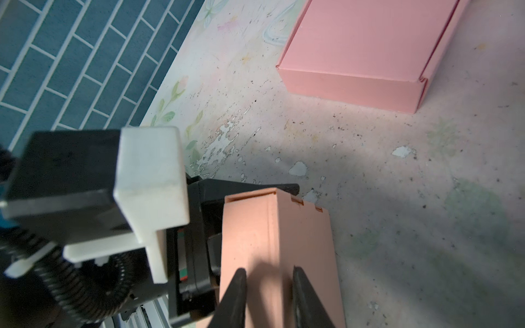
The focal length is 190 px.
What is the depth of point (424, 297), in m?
0.139
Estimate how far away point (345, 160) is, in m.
0.196
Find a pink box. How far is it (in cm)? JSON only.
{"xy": [363, 52], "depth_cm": 17.2}
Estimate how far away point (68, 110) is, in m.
0.447
